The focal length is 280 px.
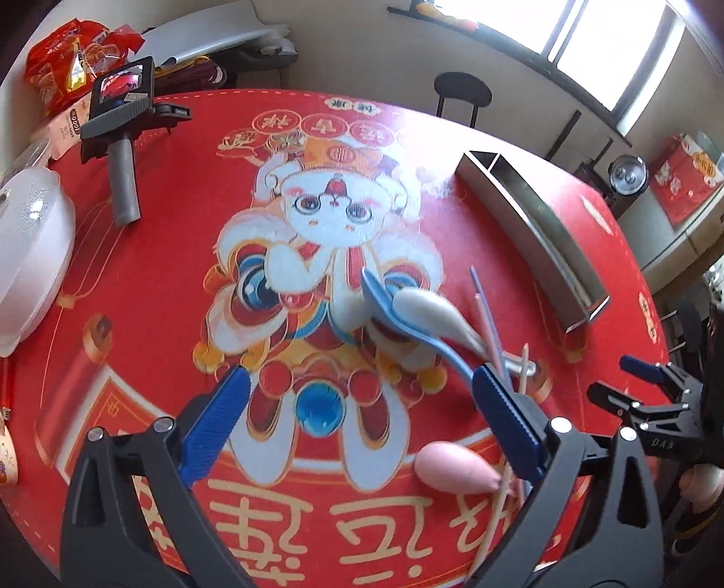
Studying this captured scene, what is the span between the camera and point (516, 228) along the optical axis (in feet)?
0.99

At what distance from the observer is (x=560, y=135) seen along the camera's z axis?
1.05m

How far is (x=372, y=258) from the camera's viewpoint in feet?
0.85

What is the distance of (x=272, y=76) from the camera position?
2.756ft

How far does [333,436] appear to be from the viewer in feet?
0.58

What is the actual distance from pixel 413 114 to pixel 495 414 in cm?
53.1

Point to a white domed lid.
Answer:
(27, 253)

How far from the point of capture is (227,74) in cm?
63.5

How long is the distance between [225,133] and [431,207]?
305 millimetres

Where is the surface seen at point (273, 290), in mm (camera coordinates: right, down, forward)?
(-73, 0, 222)

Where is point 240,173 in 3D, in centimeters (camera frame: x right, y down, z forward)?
(-14.1, -13.7, 28.3)

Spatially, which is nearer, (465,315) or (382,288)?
(382,288)

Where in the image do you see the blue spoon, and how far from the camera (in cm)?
[385, 308], 21.4 cm

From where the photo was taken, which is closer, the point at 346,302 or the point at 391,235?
the point at 346,302

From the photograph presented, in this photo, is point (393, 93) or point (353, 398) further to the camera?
point (393, 93)

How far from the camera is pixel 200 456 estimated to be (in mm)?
64

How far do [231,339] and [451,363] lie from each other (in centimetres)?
17.1

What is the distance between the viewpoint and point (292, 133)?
1.120 ft

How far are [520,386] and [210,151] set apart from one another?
0.44 metres
